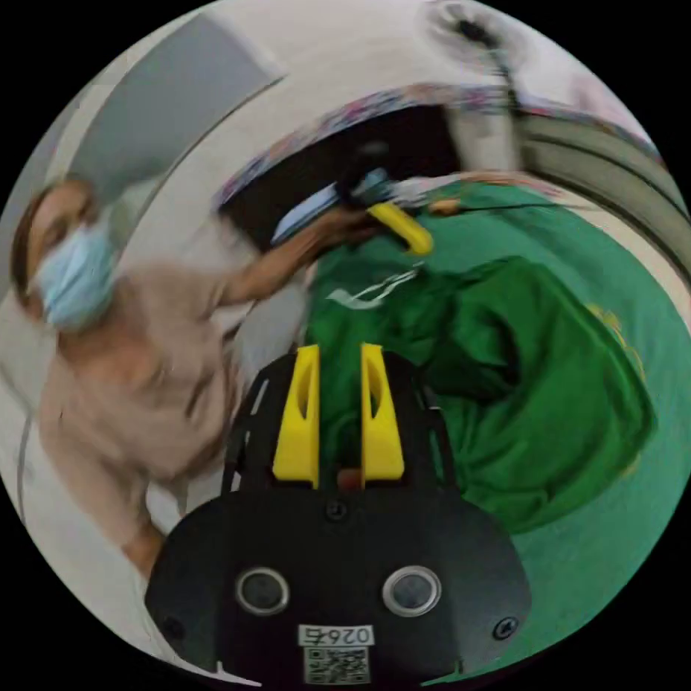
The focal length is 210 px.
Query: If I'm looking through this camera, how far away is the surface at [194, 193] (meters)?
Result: 1.213 meters.
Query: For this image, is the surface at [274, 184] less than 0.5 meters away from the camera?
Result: No.
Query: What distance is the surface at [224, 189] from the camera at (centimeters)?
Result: 108.8 centimeters.
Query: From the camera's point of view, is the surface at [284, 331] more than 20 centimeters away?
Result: Yes.
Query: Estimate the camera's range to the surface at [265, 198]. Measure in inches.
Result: 47.4 inches.
